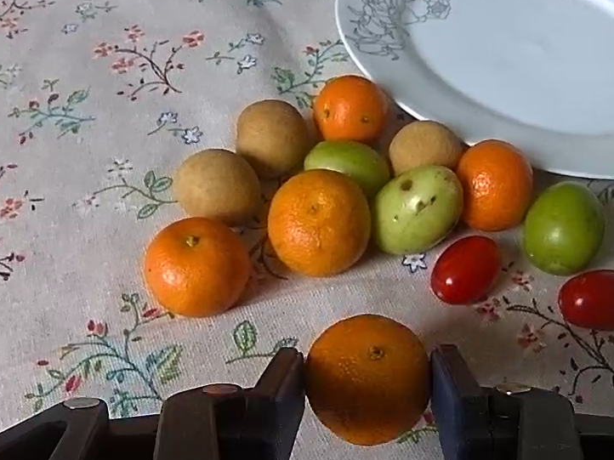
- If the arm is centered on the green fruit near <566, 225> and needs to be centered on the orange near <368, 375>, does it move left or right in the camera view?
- left
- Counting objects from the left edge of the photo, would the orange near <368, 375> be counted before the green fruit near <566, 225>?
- yes
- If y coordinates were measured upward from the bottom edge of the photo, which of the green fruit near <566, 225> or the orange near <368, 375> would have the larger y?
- the green fruit
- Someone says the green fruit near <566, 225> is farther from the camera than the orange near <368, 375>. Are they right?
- yes
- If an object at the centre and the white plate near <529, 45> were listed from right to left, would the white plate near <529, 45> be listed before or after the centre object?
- before
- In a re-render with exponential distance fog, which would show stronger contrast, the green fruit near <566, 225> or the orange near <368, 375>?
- the orange
